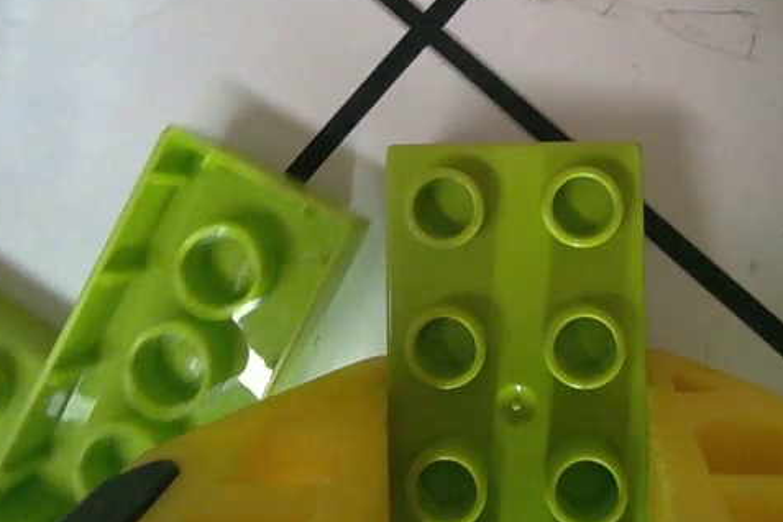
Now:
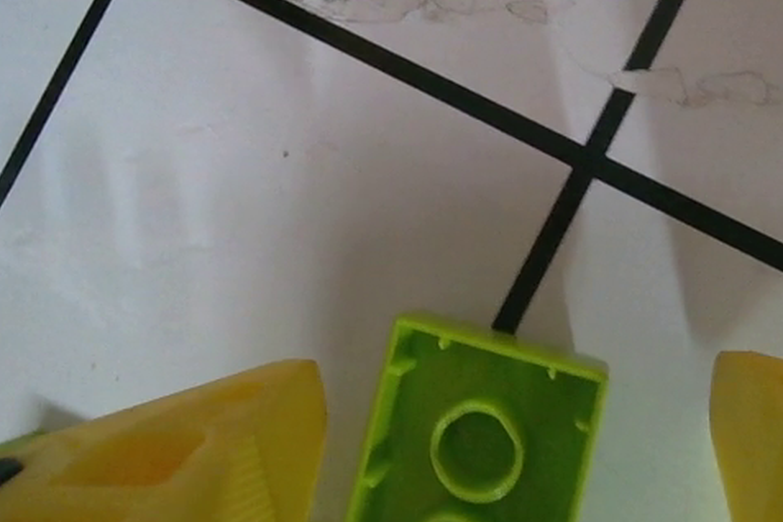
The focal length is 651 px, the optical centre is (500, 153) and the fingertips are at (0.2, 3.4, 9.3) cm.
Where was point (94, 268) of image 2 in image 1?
out of view
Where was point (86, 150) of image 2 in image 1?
out of view
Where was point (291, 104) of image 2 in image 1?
out of view
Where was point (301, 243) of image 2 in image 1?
[125, 41]
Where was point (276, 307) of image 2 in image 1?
[84, 97]
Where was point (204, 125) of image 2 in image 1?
out of view
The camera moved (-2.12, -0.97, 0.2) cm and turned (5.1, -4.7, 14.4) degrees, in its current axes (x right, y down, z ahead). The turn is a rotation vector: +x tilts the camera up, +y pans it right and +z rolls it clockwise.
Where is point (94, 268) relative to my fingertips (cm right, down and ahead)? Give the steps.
Match in image 1: out of view, so can't triangulate
Estimated depth ≈ 12.0 cm
Right of the camera = (x - centre x) × depth / focal length = (94 - 500) × 12.0 / 651 = -7.5 cm
Down from the camera = (y - centre y) × depth / focal length = (268 - 153) × 12.0 / 651 = 2.1 cm
From the fingertips = (right, down, depth) - fingertips = (-7.5, 2.1, 12.0) - (0.2, 3.4, 9.3) = (-7.7, -1.3, 2.7) cm
Between the fingers? no
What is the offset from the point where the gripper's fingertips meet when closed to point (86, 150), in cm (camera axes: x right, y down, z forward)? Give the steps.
Match in image 1: out of view, so can't triangulate
Estimated depth ≈ 12.3 cm
Right of the camera = (x - centre x) × depth / focal length = (86 - 500) × 12.3 / 651 = -7.8 cm
Down from the camera = (y - centre y) × depth / focal length = (150 - 153) × 12.3 / 651 = -0.1 cm
From the fingertips = (right, down, depth) - fingertips = (-7.8, -0.1, 12.3) - (0.2, 3.4, 9.3) = (-8.0, -3.5, 3.0) cm
Between the fingers? no
